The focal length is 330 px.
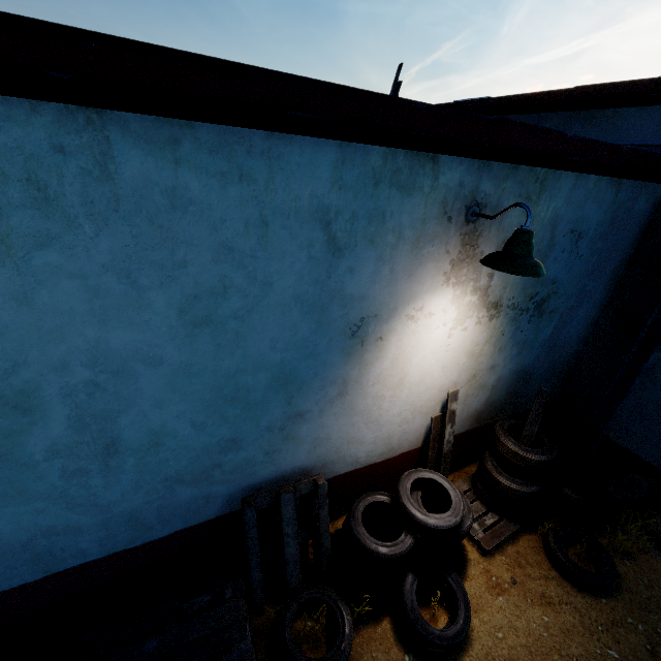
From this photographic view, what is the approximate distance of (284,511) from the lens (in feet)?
10.0

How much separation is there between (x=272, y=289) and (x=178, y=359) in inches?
30.9

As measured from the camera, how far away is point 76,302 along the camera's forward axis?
181cm

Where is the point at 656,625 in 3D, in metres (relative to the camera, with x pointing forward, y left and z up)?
(3.36, -3.31, -2.99)

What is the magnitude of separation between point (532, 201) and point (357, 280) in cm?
185

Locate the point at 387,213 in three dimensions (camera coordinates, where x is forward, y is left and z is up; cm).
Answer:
(240, -42, 85)

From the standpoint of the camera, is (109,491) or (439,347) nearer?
(109,491)

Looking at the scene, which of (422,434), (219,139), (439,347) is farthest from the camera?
(422,434)

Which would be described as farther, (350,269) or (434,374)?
(434,374)

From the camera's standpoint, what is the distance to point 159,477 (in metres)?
2.60

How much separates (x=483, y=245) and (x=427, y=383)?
1505 millimetres

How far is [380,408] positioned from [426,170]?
7.28ft

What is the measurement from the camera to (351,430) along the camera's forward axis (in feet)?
11.1

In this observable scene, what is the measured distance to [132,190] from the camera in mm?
1693

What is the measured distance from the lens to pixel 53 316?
70.7 inches

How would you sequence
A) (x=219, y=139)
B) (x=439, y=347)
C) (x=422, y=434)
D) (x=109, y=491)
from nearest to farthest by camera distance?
(x=219, y=139) → (x=109, y=491) → (x=439, y=347) → (x=422, y=434)

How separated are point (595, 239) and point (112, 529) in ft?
18.0

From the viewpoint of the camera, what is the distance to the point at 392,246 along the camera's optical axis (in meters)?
2.55

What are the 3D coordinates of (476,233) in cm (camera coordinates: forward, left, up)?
(288, -127, 84)

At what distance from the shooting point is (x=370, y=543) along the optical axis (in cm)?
309

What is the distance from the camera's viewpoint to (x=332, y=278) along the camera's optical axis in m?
2.45

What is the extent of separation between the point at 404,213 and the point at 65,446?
282 cm

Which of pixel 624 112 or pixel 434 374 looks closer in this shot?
pixel 434 374
